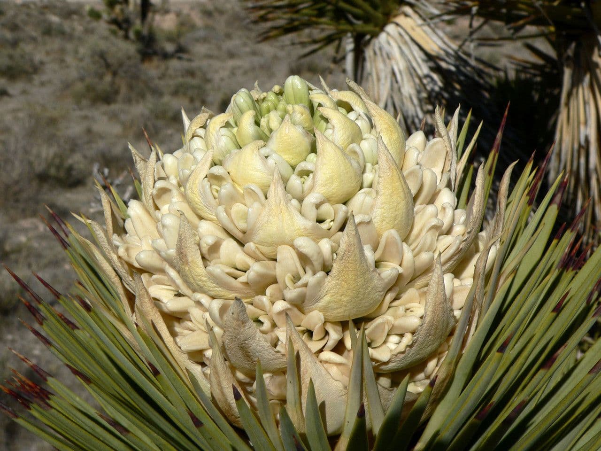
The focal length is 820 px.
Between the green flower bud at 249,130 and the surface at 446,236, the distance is 5 in.
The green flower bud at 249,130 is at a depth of 17 in.
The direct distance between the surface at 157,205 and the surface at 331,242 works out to 4 in.
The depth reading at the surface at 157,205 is 18 in.
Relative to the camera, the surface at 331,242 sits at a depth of 16 in.
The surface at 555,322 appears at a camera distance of 18 in.
